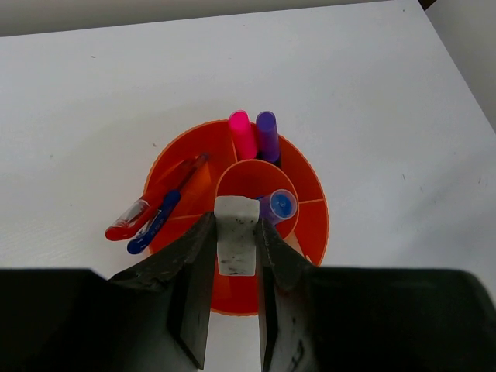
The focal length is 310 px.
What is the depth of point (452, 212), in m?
0.462
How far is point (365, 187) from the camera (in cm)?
40.7
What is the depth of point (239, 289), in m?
0.221
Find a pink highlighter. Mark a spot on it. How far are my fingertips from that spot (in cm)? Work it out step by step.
Where the fingertips would meet: at (235, 222), depth ≈ 14.9 cm
Pink highlighter: at (242, 133), depth ≈ 22.8 cm
Ahead = object depth - fingertip depth = 22.8 - 14.9 = 7.9 cm
Right of the fingertips ≈ 0.2 cm
Down from the fingertips ≈ -5.8 cm
Straight-line distance = √(ahead² + right² + down²) = √(7.9² + 0.2² + (-5.8)²) = 9.8 cm
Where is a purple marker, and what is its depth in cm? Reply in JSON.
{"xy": [267, 133], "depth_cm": 23.2}
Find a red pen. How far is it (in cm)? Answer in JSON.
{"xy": [128, 227], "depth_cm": 16.0}
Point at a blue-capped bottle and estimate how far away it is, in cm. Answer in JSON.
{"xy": [280, 205], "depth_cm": 16.8}
